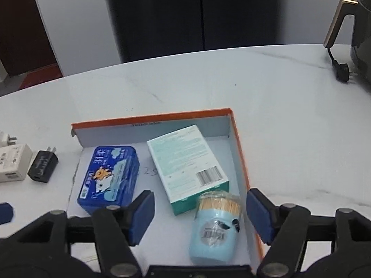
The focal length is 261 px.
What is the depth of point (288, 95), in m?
0.431
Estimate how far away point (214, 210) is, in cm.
24.3
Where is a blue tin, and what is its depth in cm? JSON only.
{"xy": [109, 174], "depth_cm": 29.2}
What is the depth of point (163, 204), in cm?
29.8
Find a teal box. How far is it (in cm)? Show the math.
Pixel: (188, 167)
Edge pixels: (160, 178), (215, 157)
Span in the image = √((215 - 160)² + (178 - 157)²) = 59 px
Physical span ≈ 6.8 cm
Distance = focal length · physical span / span in the image = 261 · 6.8 / 59 = 30.1 cm
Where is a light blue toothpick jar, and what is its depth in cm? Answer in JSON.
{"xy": [215, 230], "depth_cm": 22.7}
